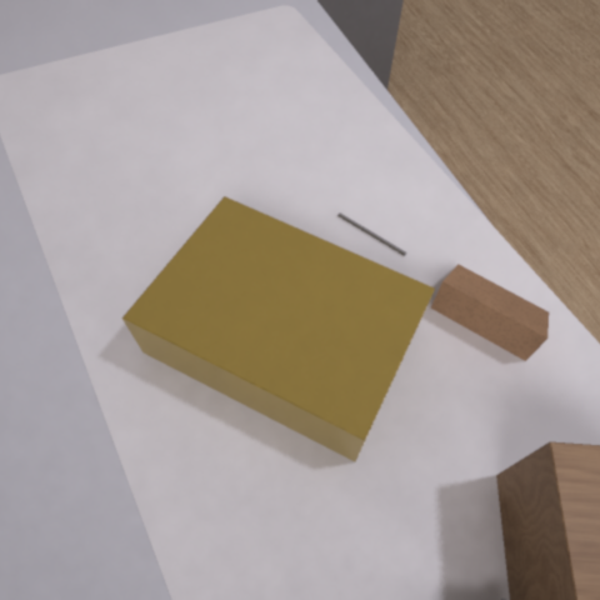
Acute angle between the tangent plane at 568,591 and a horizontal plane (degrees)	89°
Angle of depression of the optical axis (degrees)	59°
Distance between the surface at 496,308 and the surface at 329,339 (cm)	11 centimetres
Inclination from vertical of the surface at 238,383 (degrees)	1°
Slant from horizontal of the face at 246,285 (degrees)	0°
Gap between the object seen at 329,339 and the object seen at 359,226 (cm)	5 centimetres
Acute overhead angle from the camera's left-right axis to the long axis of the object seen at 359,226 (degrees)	38°
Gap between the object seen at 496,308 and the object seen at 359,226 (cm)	4 centimetres
